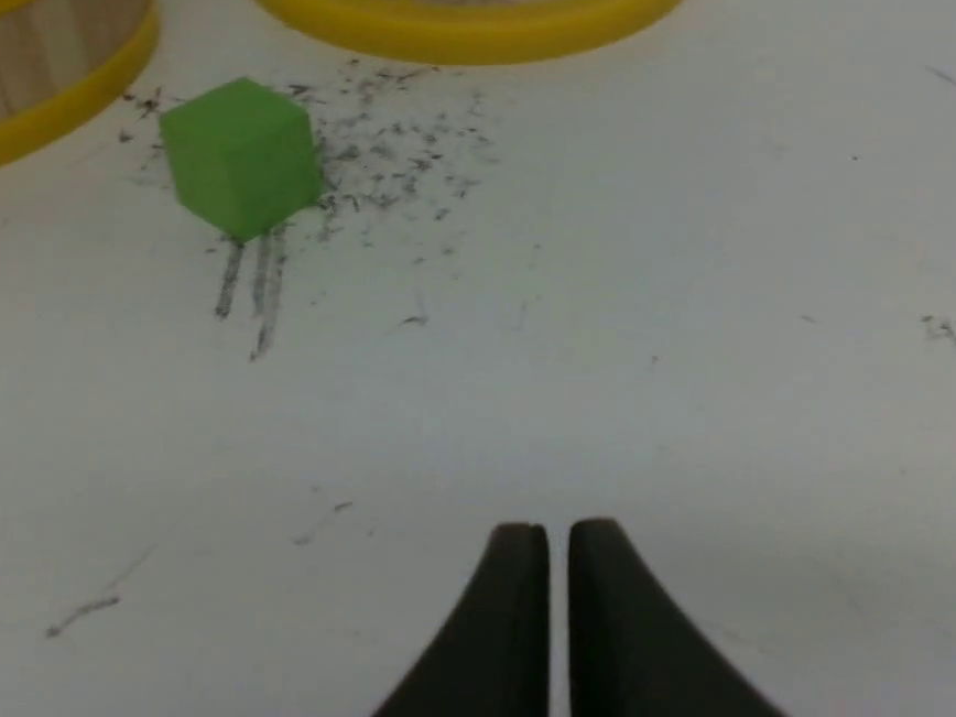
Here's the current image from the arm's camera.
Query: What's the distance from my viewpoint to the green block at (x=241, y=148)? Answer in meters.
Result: 0.311 m
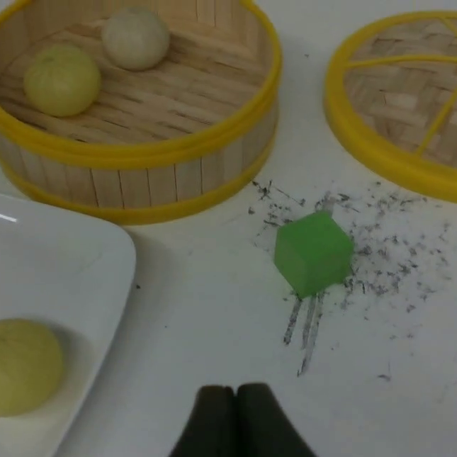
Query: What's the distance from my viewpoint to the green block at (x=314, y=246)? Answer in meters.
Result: 0.385 m
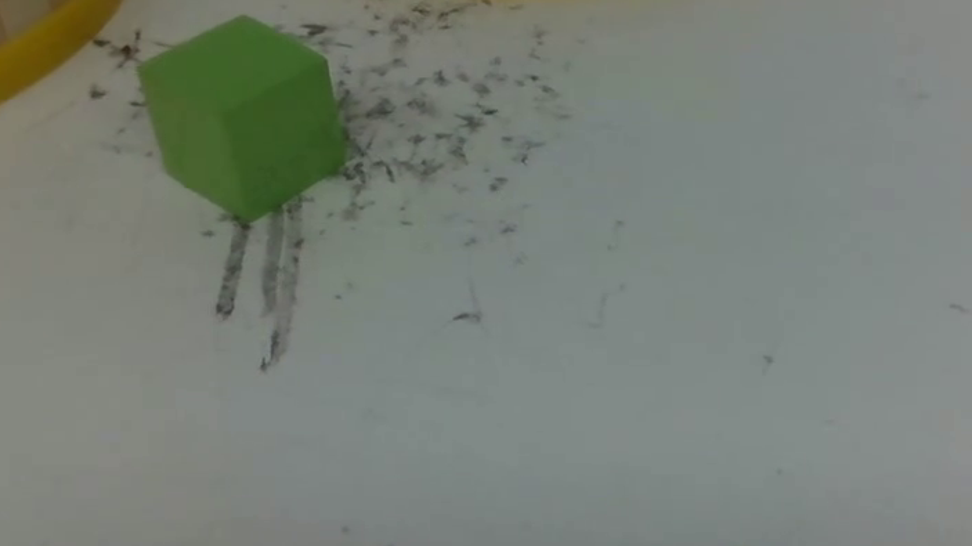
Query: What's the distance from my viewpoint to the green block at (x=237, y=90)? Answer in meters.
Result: 0.313 m
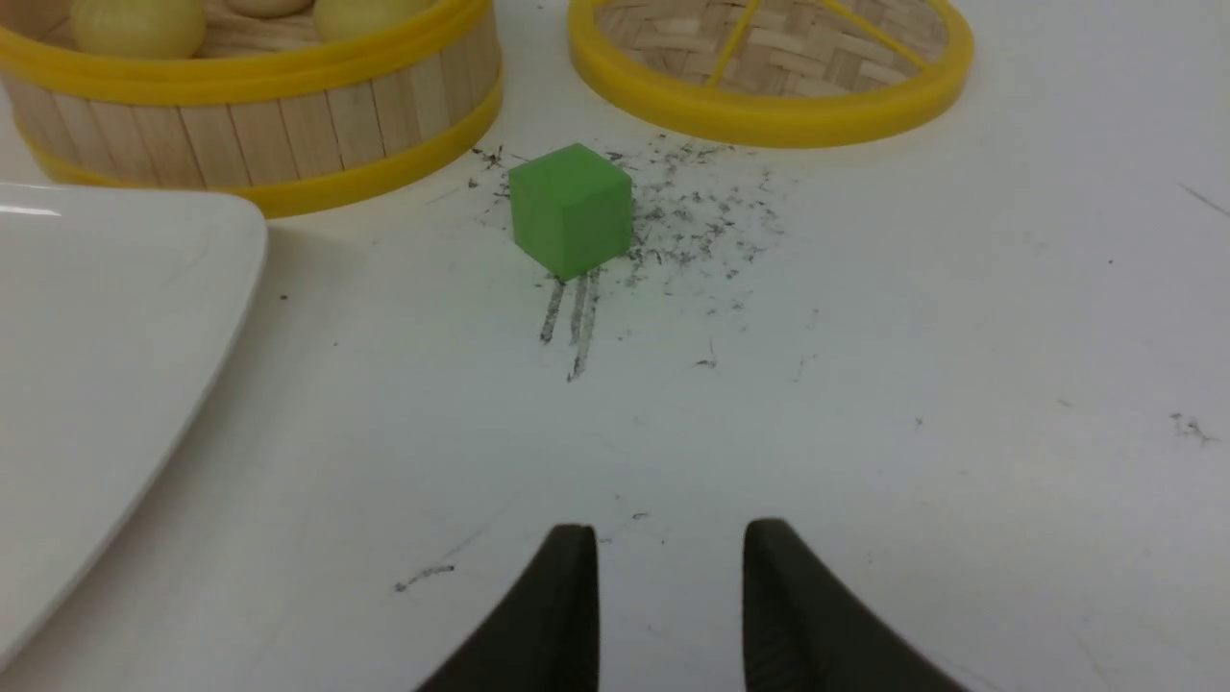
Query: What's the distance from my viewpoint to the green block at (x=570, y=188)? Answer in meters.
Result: 0.324 m
